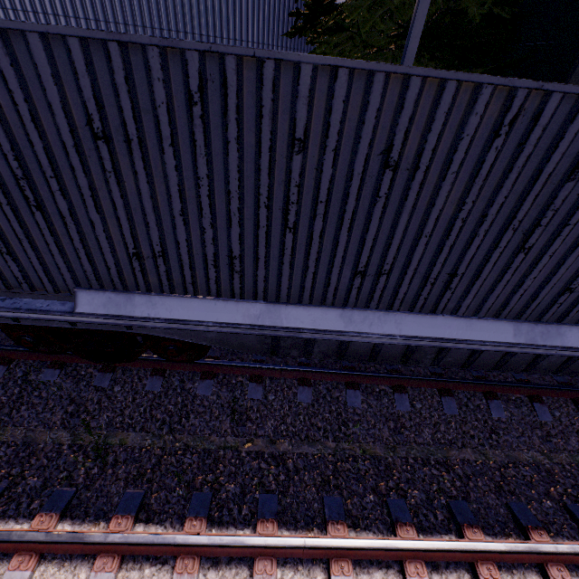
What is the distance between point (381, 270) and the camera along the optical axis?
3268 millimetres

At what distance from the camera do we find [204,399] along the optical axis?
14.3 feet

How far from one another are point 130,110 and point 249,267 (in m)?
1.74

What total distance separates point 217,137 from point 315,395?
12.3 feet

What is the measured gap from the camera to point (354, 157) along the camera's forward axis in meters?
2.55

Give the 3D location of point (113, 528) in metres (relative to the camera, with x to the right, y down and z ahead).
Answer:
(-1.81, 2.47, 2.98)

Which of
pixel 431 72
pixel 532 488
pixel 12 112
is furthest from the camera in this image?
pixel 532 488

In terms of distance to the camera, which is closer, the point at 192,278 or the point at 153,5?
the point at 192,278

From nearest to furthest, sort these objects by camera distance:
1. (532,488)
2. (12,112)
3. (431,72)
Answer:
(431,72) → (12,112) → (532,488)

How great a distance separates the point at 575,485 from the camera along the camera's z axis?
3.93 metres

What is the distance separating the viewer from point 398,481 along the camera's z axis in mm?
3764

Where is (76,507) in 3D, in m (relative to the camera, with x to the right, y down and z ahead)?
(-2.36, 2.41, 3.21)

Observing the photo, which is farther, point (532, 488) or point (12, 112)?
point (532, 488)

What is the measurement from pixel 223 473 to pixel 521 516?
3.61 metres

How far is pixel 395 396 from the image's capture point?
4617mm

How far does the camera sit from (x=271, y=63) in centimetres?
215

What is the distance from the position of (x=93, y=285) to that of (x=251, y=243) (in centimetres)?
199

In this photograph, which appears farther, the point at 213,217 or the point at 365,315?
the point at 365,315

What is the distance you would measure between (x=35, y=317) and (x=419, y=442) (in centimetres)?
533

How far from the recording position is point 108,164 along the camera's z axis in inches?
102

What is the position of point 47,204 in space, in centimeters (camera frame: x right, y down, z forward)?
(-239, -84, 286)

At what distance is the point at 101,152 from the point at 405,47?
17.8 feet

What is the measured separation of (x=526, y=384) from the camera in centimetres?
478
